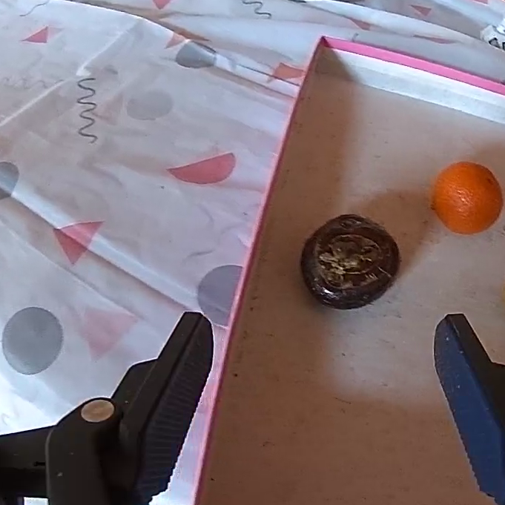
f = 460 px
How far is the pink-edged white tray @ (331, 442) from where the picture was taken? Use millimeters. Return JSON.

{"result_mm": 160}

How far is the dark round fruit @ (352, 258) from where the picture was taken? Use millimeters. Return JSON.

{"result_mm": 193}

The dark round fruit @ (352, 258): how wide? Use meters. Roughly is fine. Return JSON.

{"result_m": 0.04}

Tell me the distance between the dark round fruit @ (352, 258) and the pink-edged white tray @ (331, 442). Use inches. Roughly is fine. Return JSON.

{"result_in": 3}

